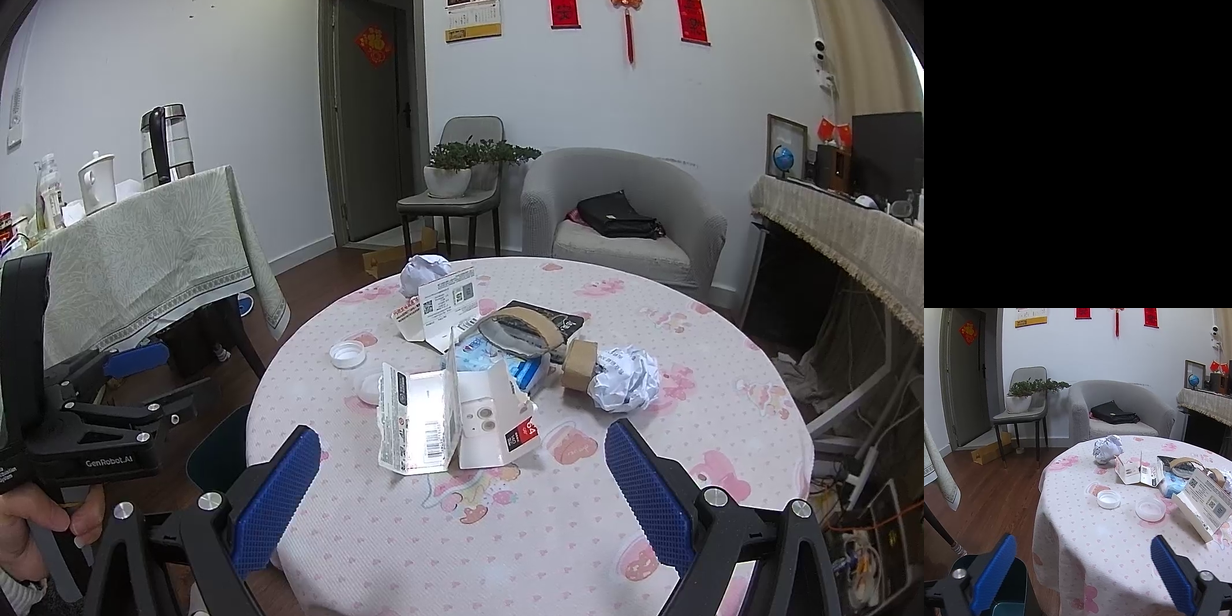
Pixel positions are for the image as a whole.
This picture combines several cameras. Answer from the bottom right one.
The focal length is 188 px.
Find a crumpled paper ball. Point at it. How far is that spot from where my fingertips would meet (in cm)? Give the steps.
Where the fingertips would meet: at (1081, 533), depth ~ 13.1 cm
Crumpled paper ball: at (1108, 449), depth ~ 31.9 cm
Forward = object depth - fingertip depth = 31.9 - 13.1 = 18.8 cm
Right of the fingertips ~ 4.6 cm
Down from the fingertips ~ -9.5 cm
Straight-line distance = sqrt(forward**2 + right**2 + down**2) = sqrt(18.8**2 + 4.6**2 + (-9.5)**2) = 21.6 cm
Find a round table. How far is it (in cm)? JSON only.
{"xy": [1113, 551], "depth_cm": 18.0}
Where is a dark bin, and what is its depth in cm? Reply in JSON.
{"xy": [1008, 605], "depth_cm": 54.9}
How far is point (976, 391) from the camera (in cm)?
214.9
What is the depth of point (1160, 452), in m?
0.417
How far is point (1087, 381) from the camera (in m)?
1.431
